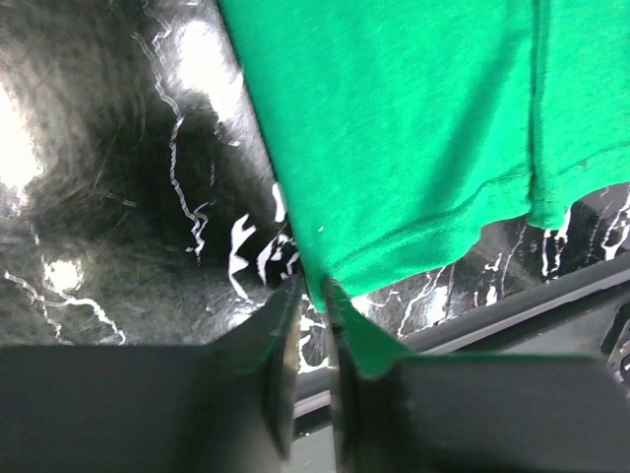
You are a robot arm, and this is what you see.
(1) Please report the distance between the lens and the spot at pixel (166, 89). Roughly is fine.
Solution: The camera is 4 in from the spot at pixel (166, 89).
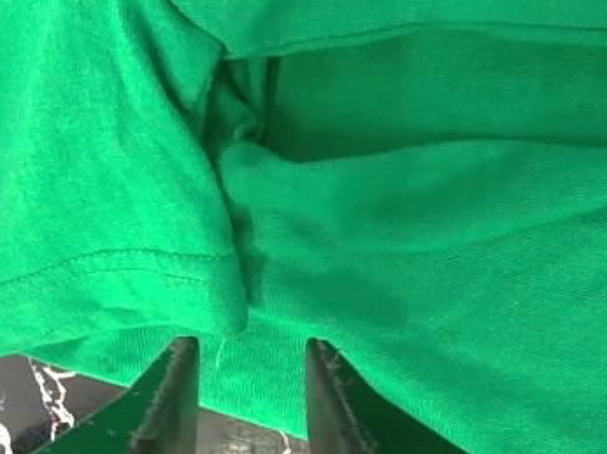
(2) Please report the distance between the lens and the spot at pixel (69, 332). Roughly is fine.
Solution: The camera is 8 in from the spot at pixel (69, 332).
